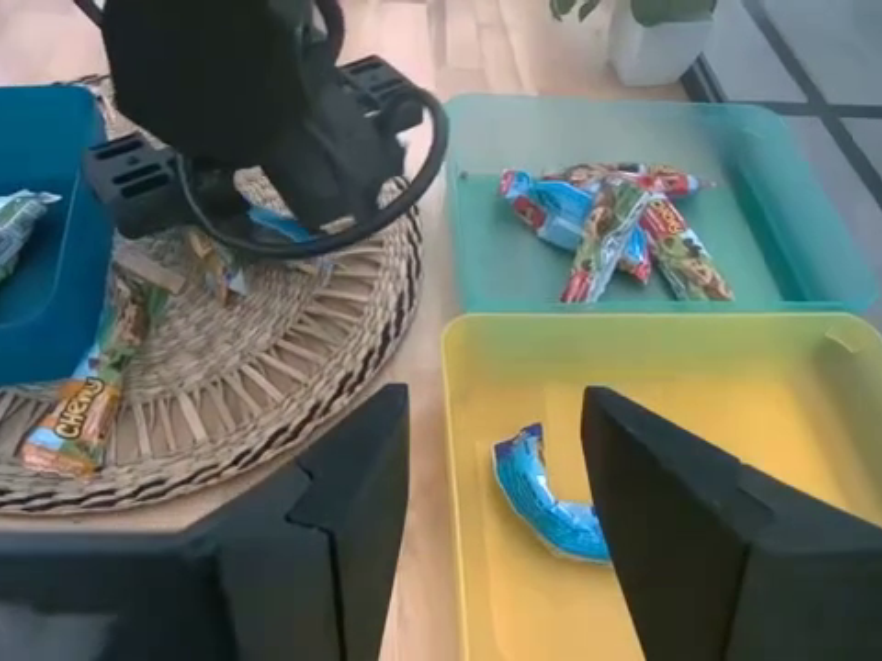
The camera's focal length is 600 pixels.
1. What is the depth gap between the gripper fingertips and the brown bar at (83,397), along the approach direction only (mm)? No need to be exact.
I'd say 184 mm.
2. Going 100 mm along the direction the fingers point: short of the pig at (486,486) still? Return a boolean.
I can't find the pig in this picture.
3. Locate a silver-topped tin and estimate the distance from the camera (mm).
No silver-topped tin in view, so I can't say.
